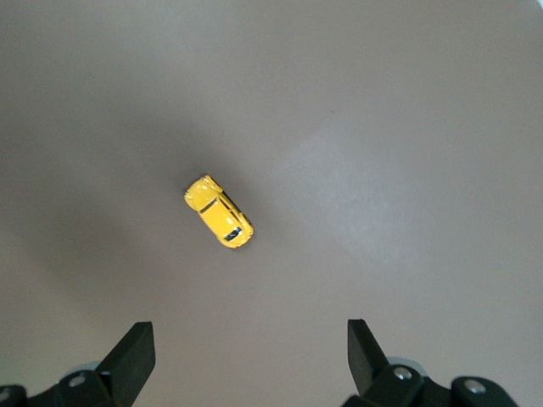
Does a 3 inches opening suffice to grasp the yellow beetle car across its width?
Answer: yes
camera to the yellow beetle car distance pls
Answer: 16 inches
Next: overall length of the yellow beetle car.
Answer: 4 inches
